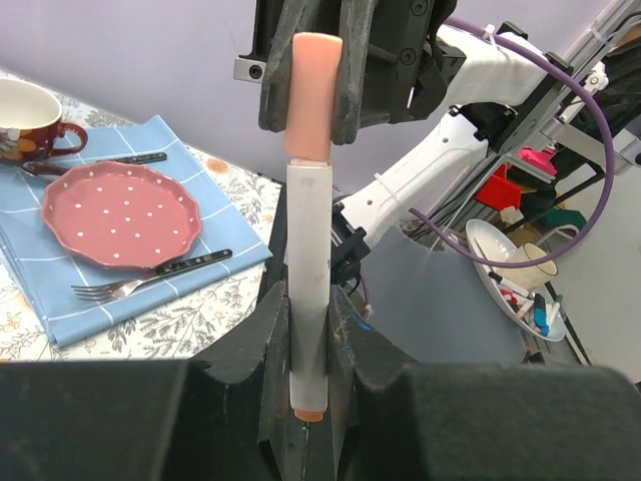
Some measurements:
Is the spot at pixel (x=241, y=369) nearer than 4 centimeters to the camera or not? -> no
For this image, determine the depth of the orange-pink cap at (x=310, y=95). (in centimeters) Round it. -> roughly 10 centimeters
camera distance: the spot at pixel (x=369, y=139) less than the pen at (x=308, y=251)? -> no
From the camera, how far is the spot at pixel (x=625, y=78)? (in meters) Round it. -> roughly 1.22 meters
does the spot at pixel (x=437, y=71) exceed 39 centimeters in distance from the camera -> no
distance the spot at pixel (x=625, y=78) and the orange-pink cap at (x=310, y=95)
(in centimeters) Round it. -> roughly 157 centimeters
